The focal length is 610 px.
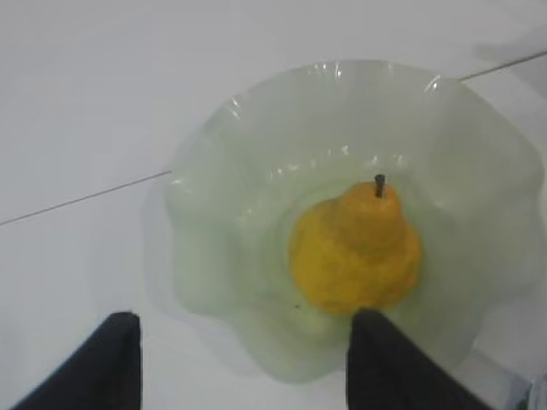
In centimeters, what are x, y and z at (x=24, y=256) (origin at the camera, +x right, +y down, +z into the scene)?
(-17.9, 3.7, 43.1)

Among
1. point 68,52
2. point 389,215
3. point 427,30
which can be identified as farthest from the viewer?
point 68,52

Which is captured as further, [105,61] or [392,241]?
[105,61]

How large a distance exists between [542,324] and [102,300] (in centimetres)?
27.0

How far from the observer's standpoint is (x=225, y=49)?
1.705ft

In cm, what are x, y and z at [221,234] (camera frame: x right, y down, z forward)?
(-3.4, 1.9, 39.5)

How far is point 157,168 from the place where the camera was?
0.459m

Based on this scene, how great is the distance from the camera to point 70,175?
1.531 feet

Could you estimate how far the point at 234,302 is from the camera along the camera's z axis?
1.168ft

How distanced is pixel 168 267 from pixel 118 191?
0.262ft

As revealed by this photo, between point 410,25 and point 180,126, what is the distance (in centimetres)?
20.4

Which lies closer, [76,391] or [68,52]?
[76,391]

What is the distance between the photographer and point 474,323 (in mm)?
316

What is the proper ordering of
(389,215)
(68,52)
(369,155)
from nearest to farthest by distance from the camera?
(389,215), (369,155), (68,52)

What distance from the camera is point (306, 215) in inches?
14.15

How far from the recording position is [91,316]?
1.310 ft

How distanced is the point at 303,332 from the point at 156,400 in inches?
3.83

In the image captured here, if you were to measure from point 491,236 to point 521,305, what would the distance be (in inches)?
1.75

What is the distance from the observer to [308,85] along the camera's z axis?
416 mm

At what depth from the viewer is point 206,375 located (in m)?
0.368

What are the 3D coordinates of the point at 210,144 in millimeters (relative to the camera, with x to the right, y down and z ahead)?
(-41, -40, 398)

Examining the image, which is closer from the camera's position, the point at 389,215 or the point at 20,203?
the point at 389,215

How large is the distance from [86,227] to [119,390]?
35.6 cm
